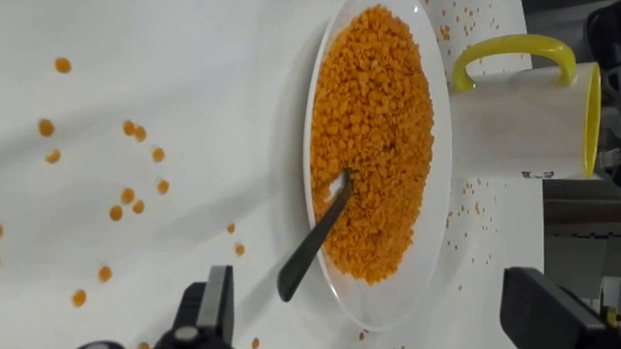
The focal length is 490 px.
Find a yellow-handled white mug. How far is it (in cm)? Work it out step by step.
Pixel: (517, 129)
Edge pixels: (525, 34), (525, 177)
Span in pixels = 177 - 34 = 143 px
Actual span: about 9.9 cm
Depth = focal length * actual span / span in pixels = 490 * 9.9 / 143 = 33.9 cm
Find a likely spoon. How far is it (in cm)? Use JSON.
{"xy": [311, 248], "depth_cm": 19.4}
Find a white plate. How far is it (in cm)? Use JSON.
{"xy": [384, 308], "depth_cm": 28.2}
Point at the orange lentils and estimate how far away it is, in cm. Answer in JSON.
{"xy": [380, 115], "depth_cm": 24.8}
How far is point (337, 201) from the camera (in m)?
0.230
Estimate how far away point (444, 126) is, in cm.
33.7
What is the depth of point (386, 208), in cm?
26.9
